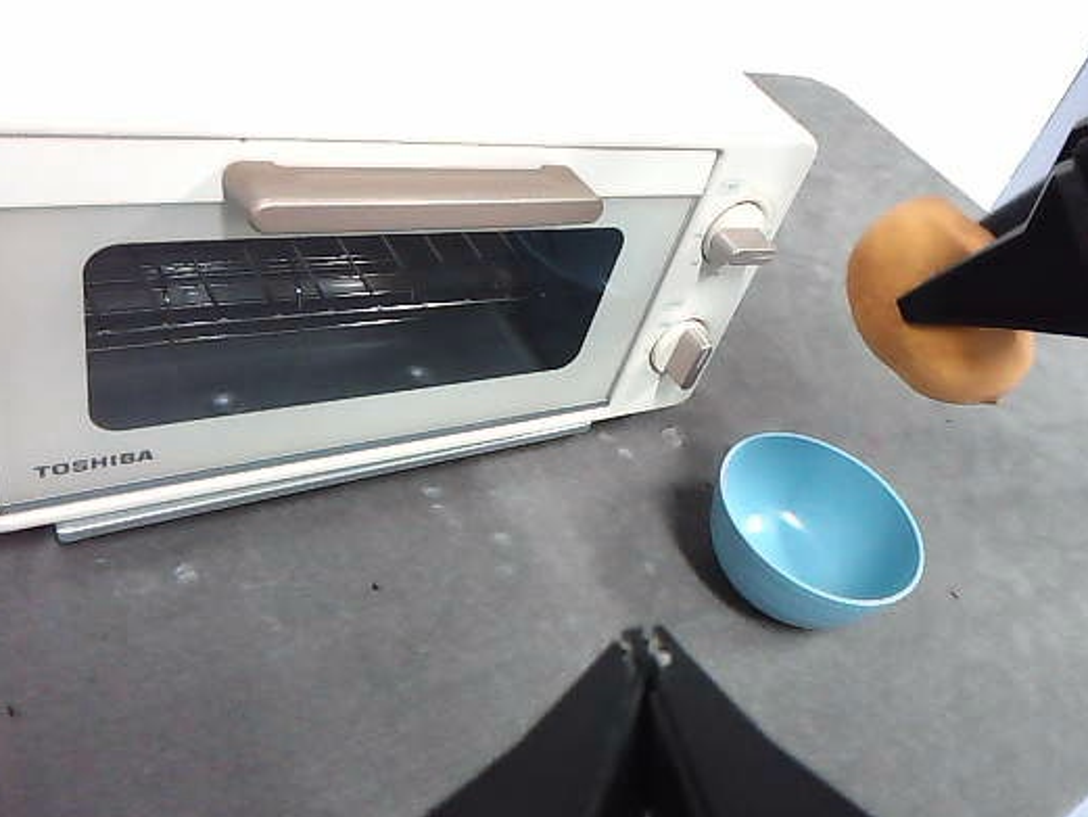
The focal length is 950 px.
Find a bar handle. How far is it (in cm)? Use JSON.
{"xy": [282, 199], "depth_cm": 30.1}
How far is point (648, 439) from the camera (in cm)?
59.7
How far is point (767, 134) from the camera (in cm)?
44.0
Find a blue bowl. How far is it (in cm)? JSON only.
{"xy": [817, 540], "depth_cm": 55.7}
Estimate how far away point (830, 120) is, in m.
1.12
